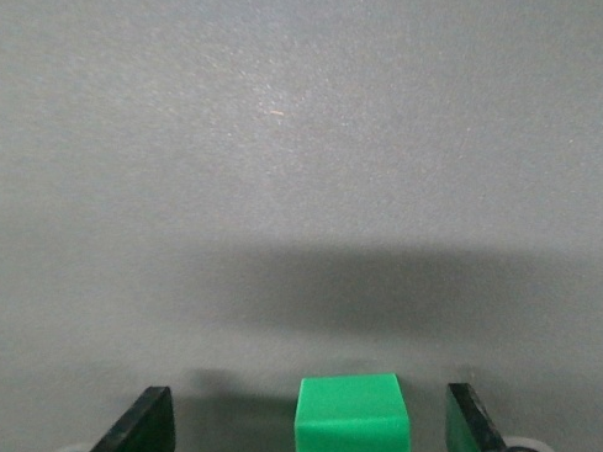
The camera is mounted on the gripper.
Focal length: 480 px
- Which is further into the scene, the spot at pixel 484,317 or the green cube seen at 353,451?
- The spot at pixel 484,317 is the more distant one.
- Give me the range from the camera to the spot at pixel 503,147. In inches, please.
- 6 in from the camera.
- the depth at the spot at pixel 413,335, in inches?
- I'd estimate 7 in.
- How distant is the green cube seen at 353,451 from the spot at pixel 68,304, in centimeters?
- Close to 11 cm.
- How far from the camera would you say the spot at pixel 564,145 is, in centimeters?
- Maybe 16 cm.
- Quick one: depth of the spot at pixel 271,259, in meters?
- Looks like 0.17 m.
